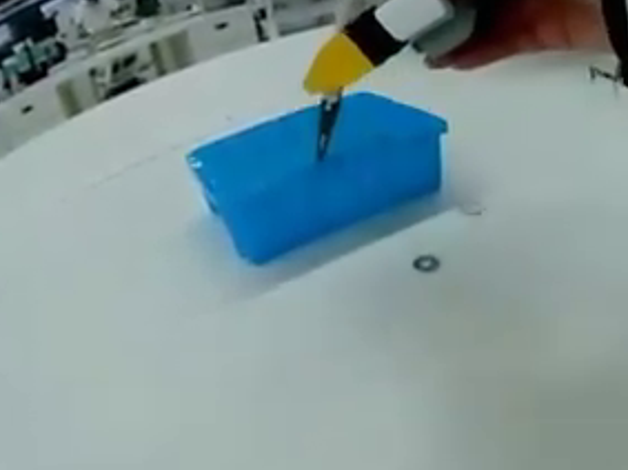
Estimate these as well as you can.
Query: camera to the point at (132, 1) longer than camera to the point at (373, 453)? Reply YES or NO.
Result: YES
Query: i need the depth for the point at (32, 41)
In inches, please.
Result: 175.2
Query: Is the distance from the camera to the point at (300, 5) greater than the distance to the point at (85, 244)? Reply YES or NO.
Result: YES
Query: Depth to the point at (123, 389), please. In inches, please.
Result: 9.4
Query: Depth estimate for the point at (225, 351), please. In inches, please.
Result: 9.7
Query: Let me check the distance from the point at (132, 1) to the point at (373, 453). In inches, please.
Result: 233.6
